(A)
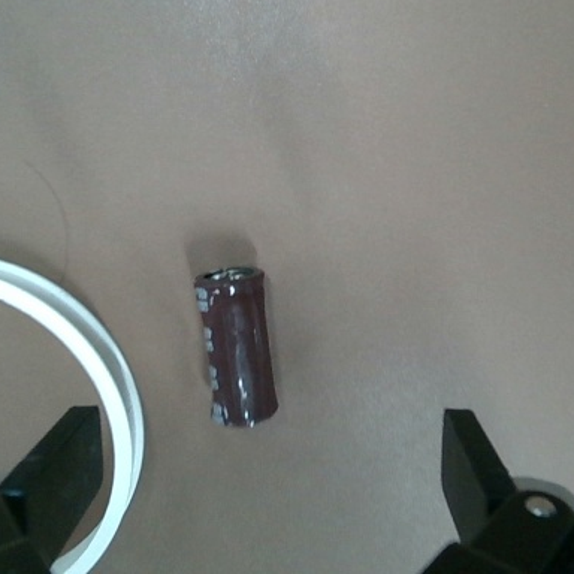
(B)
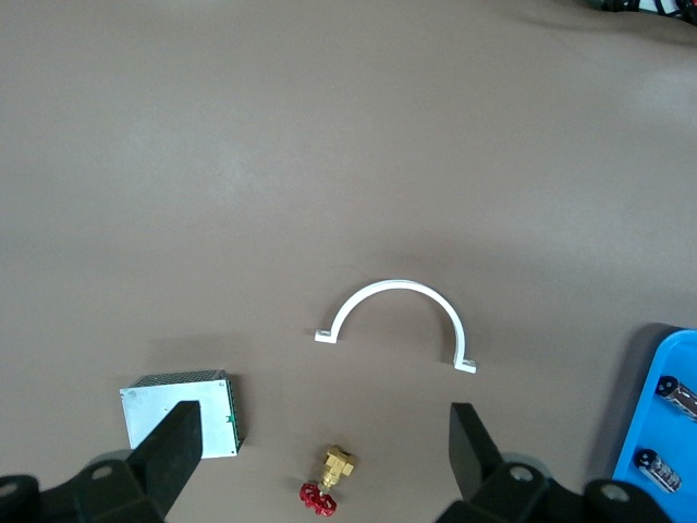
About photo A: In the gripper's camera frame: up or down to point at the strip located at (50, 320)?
up
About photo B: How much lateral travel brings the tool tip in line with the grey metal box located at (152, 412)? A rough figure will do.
left by 0.23 meters
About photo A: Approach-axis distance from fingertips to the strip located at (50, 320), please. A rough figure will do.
0.07 meters
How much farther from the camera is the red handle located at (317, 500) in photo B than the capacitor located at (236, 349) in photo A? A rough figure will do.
0.29 meters
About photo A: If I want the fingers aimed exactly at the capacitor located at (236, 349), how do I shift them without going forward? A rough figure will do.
left by 0.02 meters; up by 0.00 meters
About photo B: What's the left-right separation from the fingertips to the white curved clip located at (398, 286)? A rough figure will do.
right by 0.07 meters
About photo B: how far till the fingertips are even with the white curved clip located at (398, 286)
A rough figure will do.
0.34 meters
